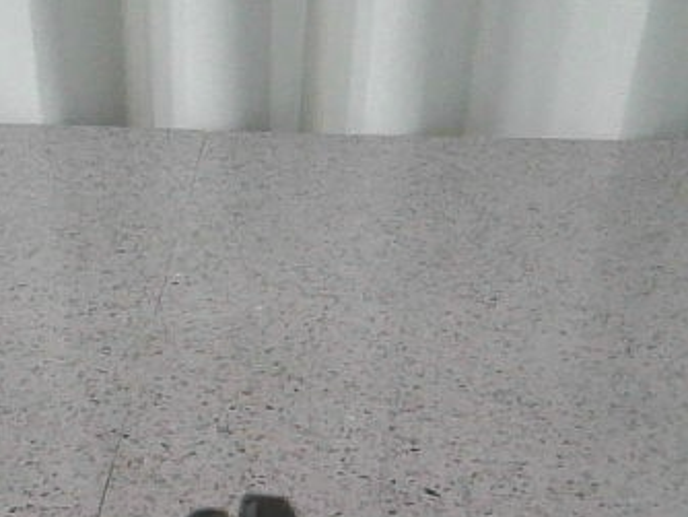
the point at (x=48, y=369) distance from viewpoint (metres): 0.439
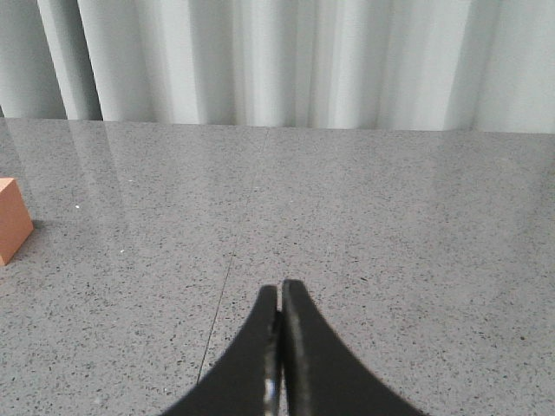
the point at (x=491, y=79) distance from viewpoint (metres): 0.663
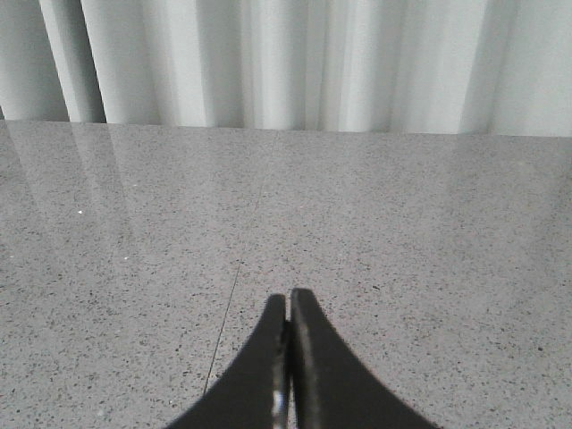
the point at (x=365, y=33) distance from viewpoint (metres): 0.617
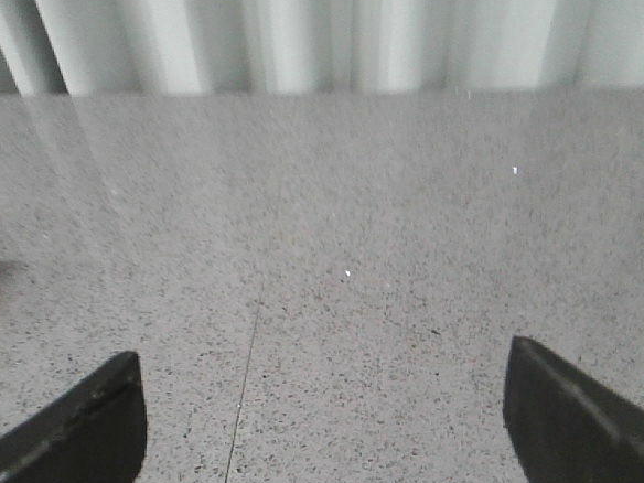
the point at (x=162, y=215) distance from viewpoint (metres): 0.476
